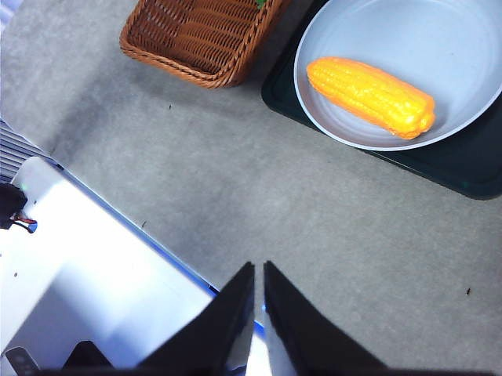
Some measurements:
> Teleop here, how wide is the corn so I can set the jaws? (Unit: centimetres)
Approximately 4.6 cm
> Okay, and how long is the corn? (Unit: centimetres)
Approximately 13.4 cm
> Do you think the brown wicker basket or the black tray is closer to the camera?
The black tray
